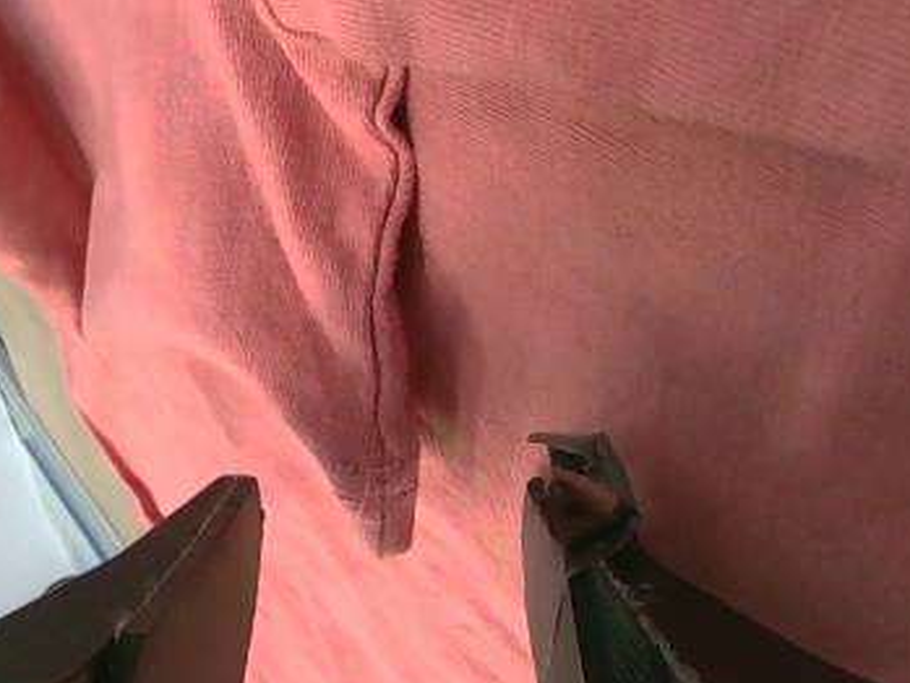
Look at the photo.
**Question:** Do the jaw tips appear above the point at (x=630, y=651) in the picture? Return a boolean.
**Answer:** true

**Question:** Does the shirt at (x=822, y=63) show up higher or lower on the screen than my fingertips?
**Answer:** higher

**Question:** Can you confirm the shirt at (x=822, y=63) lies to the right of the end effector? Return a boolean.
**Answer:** true

